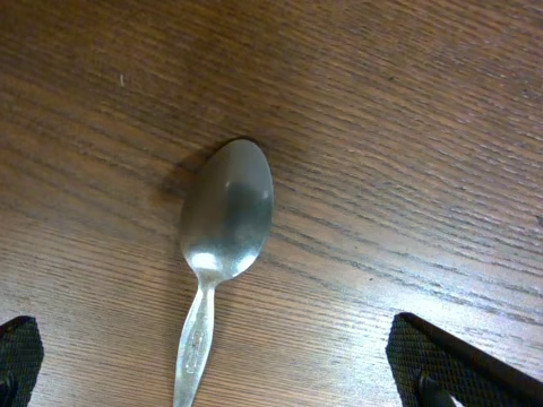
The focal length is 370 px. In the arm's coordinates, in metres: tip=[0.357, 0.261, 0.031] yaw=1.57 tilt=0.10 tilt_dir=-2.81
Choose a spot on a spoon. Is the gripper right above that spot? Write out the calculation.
Spoon: pixel (230, 199)
Spot straight below the gripper: (217, 281)
Gap right in the picture ≈ 0.003 m
Gap up in the picture ≈ 0.027 m
Picture right, in the arm's axes = (cos(yaw), sin(yaw)) = (cos(1.57), sin(1.57)) = (0.001, 1.000)
Picture up, in the arm's axes = (-sin(yaw), cos(yaw)) = (-1.000, 0.001)
Move = gap right * picture right + gap up * picture up = 0.003 * (0.001, 1.000) + 0.027 * (-1.000, 0.001) = (-0.027, 0.003) m
New position = tip + move = (0.357, 0.261) + (-0.027, 0.003) = (0.330, 0.264) m
Length of the move = sqrt((-0.027)^2 + 0.003^2) = 0.027 m
Lined up (within 0.02 m)? 0.027 >= 0.02, so no
